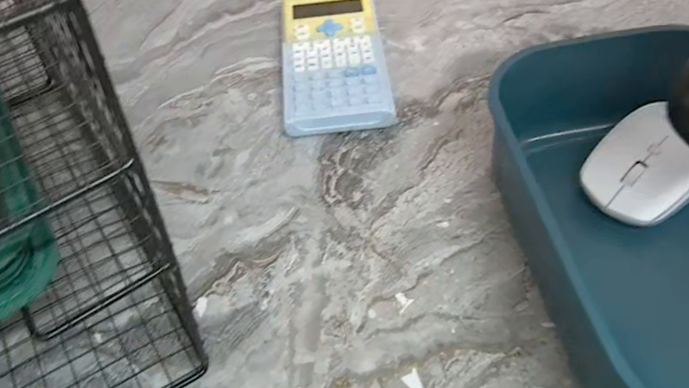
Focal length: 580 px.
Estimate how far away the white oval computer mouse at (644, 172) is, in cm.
32.5
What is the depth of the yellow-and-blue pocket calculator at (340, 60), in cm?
44.8
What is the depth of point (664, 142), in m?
0.349
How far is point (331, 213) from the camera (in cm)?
37.7
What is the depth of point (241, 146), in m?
0.420
